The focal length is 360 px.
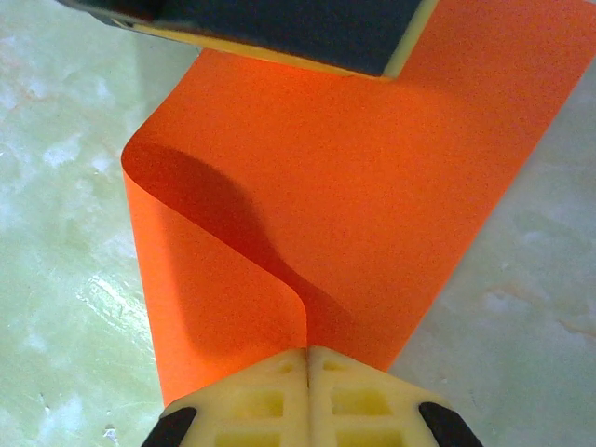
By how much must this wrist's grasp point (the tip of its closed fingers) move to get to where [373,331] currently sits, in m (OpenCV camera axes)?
(0.019, -0.006, 0.008)

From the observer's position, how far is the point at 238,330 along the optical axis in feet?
0.346

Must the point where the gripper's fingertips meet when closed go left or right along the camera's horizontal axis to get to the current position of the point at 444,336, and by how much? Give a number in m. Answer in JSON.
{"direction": "right", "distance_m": 0.038}

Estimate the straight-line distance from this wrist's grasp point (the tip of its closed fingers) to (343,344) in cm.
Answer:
1.4

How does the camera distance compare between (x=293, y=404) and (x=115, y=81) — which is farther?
(x=115, y=81)

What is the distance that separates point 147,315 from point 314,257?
0.180 feet

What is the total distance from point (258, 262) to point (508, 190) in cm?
7.4

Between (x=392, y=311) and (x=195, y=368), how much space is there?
0.060 meters

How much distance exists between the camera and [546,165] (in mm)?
99

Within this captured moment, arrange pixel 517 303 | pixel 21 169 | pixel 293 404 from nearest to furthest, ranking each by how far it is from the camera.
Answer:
pixel 293 404 → pixel 517 303 → pixel 21 169

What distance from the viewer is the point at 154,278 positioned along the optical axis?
111 millimetres

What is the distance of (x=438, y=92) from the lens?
10.1cm

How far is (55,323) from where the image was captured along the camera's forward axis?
0.378 feet

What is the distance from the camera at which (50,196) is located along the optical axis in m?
0.118

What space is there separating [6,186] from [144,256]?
56 millimetres

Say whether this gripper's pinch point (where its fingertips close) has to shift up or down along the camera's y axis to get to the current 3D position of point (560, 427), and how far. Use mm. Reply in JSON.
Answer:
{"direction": "down", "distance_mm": 18}

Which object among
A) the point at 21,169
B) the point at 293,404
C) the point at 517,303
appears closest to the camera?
the point at 293,404

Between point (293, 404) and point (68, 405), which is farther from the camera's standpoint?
point (68, 405)

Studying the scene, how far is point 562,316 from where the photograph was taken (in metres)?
0.097

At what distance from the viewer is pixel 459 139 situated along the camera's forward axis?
100 millimetres

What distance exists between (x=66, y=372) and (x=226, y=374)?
0.054m

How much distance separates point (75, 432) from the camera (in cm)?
11.2

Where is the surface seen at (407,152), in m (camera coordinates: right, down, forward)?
(0.030, -0.020, 0.102)

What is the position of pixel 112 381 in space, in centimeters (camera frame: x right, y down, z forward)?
(-5.9, 4.9, 11.2)

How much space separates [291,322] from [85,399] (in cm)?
7.1

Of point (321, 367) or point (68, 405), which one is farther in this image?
point (68, 405)

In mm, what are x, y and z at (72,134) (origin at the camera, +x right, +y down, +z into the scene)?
(-75, -30, 118)
